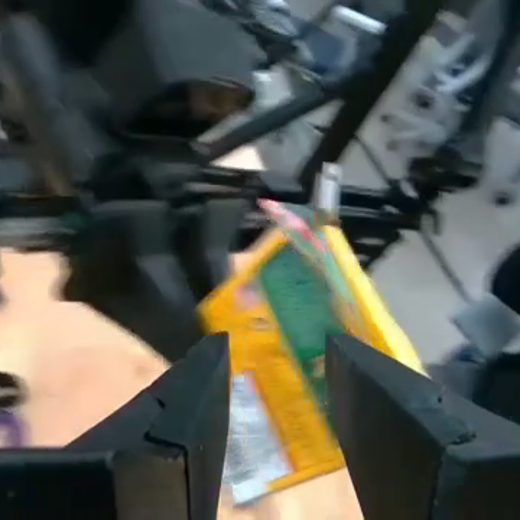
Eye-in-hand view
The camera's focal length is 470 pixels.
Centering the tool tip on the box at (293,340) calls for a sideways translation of 0.8 centimeters to the right.
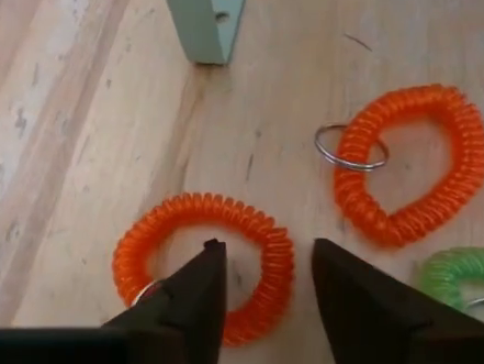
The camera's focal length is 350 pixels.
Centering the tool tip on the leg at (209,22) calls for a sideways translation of 1.9 centimeters to the left.
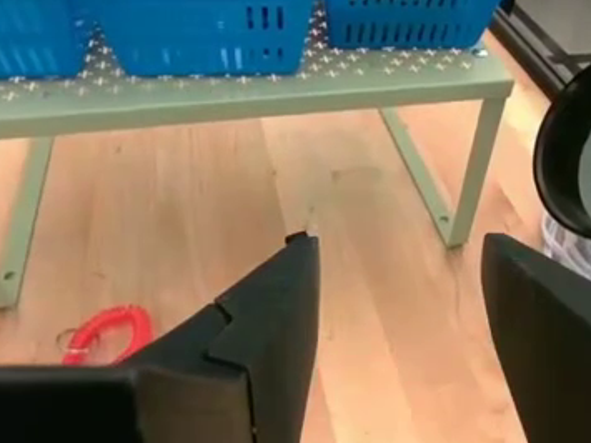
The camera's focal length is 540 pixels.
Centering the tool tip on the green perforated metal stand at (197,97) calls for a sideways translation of 8.6 centimeters to the left.
